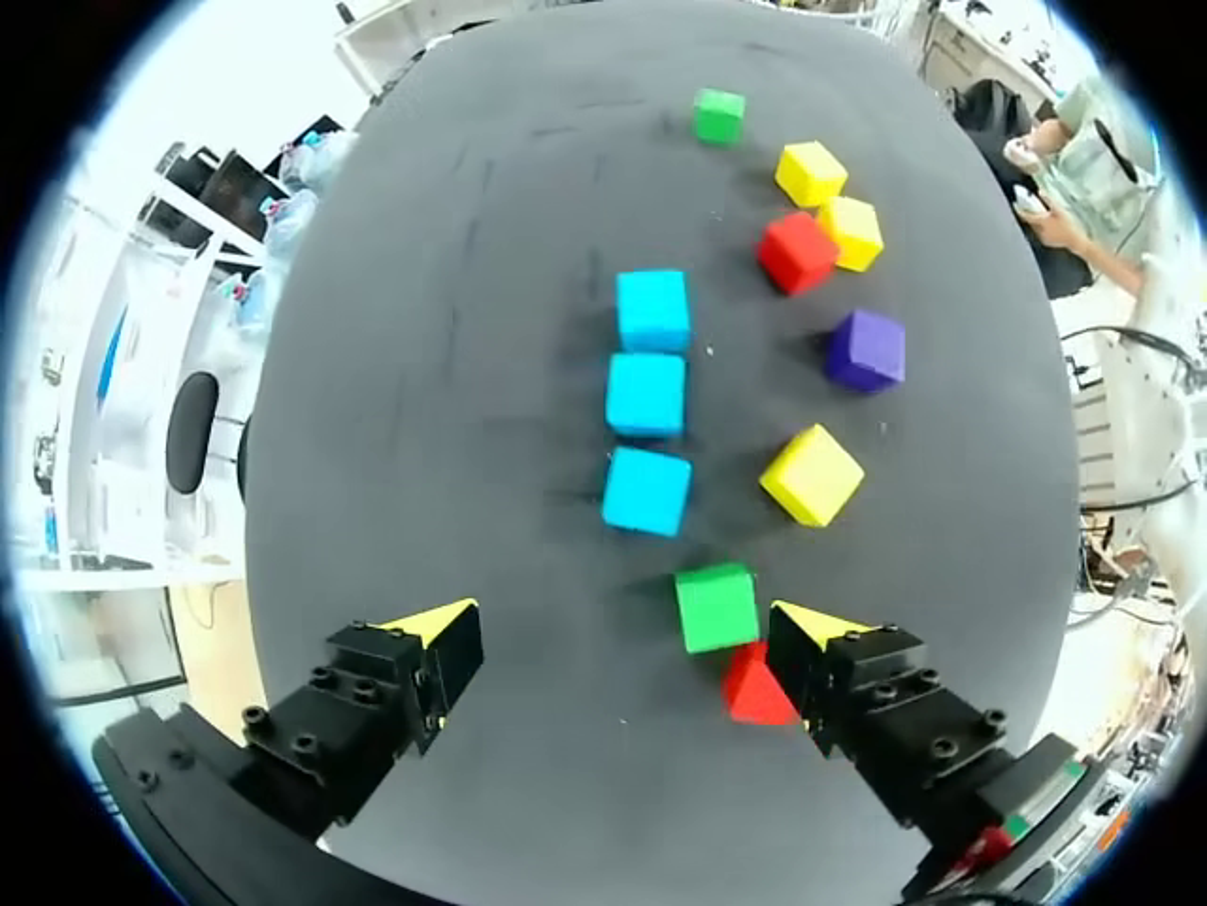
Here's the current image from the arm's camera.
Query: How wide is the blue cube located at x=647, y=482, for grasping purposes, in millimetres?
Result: around 31 millimetres
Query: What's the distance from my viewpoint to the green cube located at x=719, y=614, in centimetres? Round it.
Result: around 15 centimetres
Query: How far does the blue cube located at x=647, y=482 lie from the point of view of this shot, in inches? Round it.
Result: around 6 inches
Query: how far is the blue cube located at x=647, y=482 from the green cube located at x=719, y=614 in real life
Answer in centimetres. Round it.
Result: around 6 centimetres
